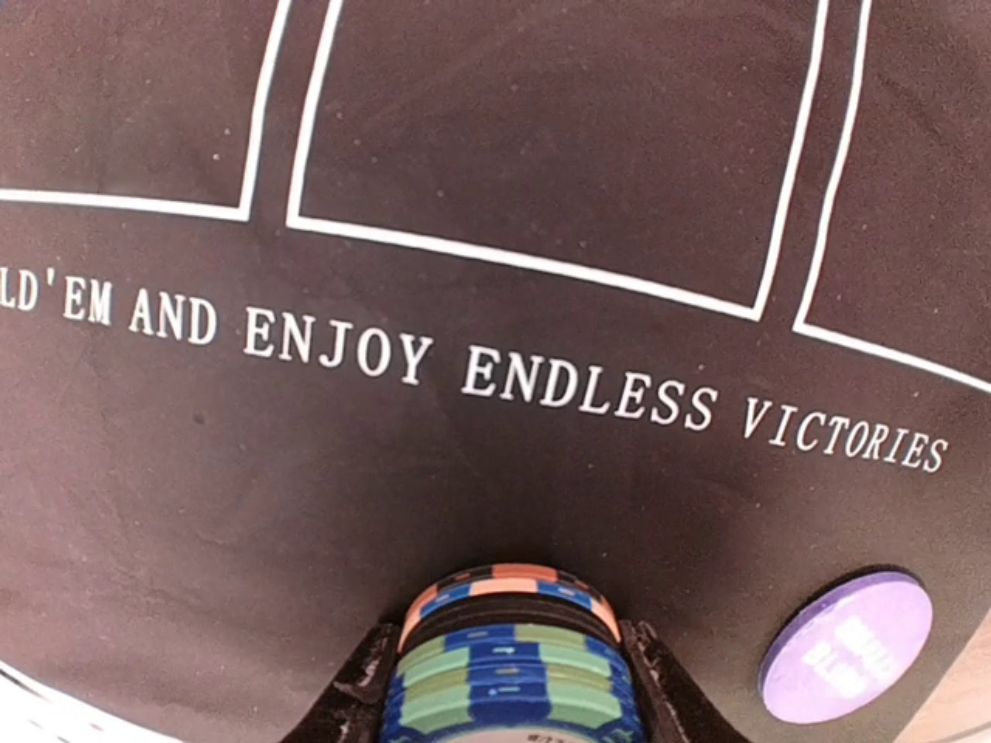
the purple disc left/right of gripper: right
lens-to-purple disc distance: 3.6 in
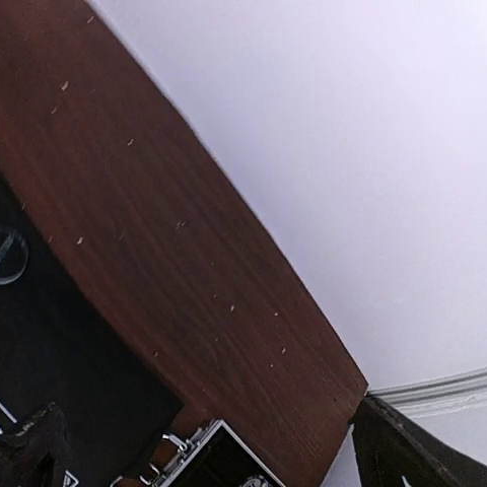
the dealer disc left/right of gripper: left
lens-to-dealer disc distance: 12.7 in
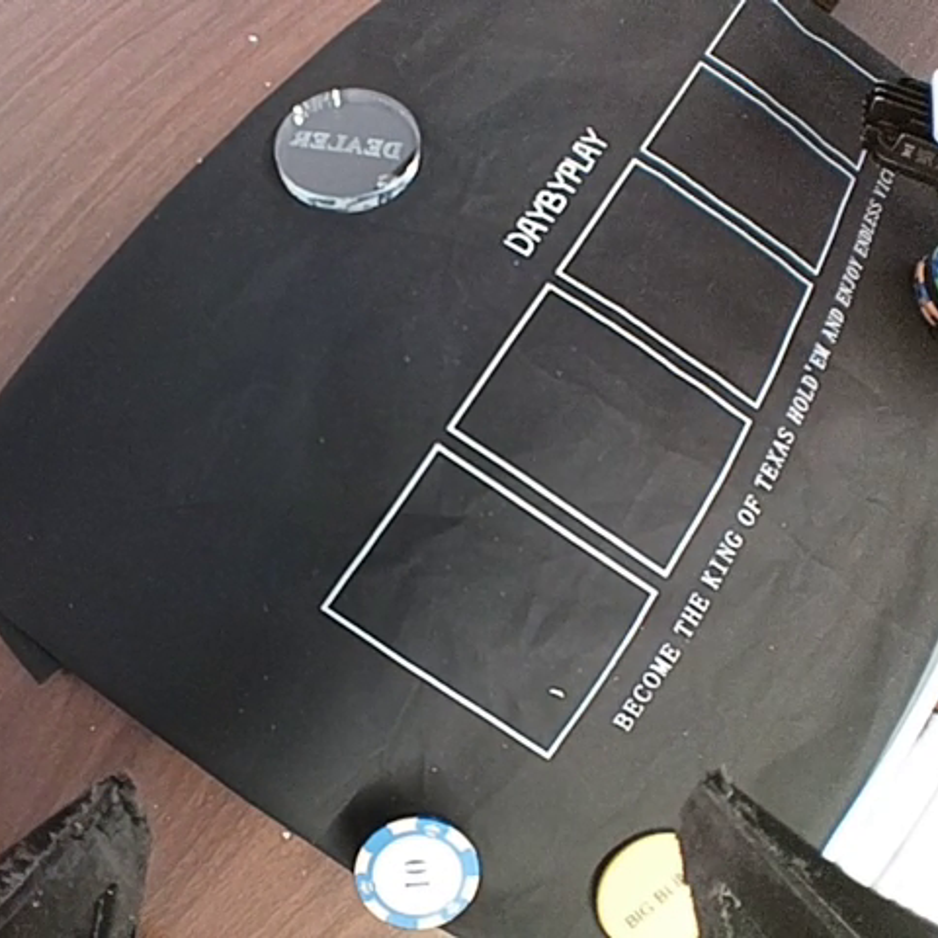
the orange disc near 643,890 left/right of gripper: right
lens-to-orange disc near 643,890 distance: 7.8 in
